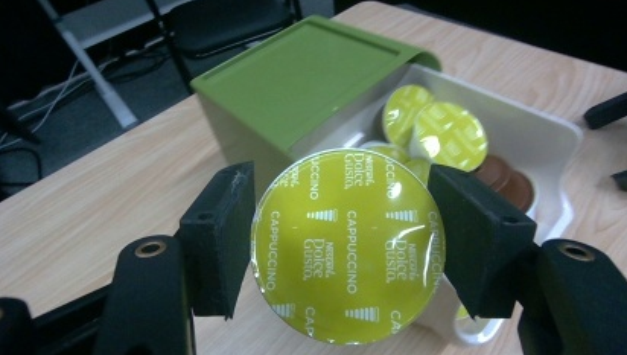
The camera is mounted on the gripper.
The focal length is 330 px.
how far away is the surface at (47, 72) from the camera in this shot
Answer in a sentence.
The surface at (47, 72) is at a depth of 168 centimeters.
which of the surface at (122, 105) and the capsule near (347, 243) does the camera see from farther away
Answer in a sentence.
Measured from the camera, the farther of the surface at (122, 105) and the capsule near (347, 243) is the surface at (122, 105).
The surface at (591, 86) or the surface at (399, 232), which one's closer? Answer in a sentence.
Checking the surface at (399, 232) against the surface at (591, 86), the one with less depth is the surface at (399, 232).
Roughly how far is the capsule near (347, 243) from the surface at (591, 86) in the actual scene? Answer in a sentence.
The segment joining the capsule near (347, 243) and the surface at (591, 86) has a length of 46 centimeters.
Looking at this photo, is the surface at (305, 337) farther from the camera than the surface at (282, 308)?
Yes
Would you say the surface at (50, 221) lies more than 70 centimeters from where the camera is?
No
